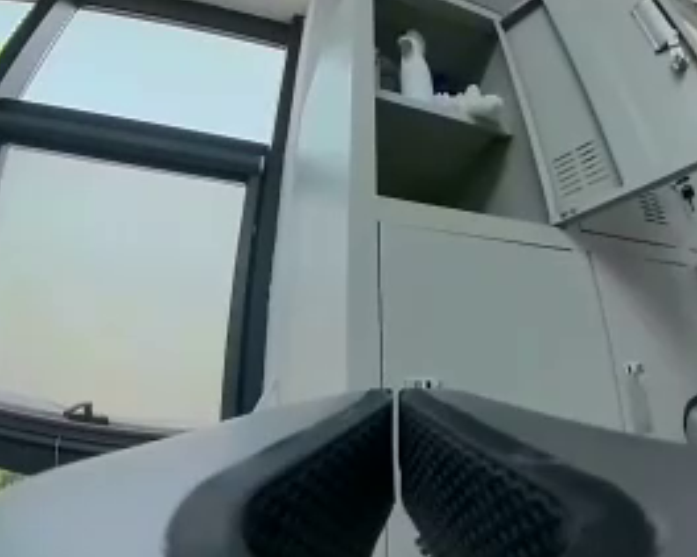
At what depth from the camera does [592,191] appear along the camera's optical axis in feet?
1.428

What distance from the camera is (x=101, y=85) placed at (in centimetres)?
116.5

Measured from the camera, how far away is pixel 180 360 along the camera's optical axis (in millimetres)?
1105

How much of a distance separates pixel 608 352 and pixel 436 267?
0.788 feet

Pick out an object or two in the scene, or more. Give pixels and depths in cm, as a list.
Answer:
- closed locker door [484,315]: 38.3 cm

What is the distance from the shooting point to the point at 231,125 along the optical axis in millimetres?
1268

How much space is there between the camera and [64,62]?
44.83 inches

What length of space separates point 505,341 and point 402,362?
4.48 inches

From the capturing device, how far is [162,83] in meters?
1.238

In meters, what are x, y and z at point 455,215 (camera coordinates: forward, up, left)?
(0.412, 0.066, -0.114)

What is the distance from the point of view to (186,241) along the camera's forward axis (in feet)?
3.814

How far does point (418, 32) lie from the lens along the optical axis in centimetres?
61.7

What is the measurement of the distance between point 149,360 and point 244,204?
51.7 centimetres

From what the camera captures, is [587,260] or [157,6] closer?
[587,260]

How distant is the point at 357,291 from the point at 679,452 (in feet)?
0.973

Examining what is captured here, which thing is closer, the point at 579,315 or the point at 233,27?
the point at 579,315

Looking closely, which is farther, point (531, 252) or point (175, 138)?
point (175, 138)

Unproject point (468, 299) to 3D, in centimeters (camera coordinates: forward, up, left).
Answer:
(38.4, -2.3, -11.7)
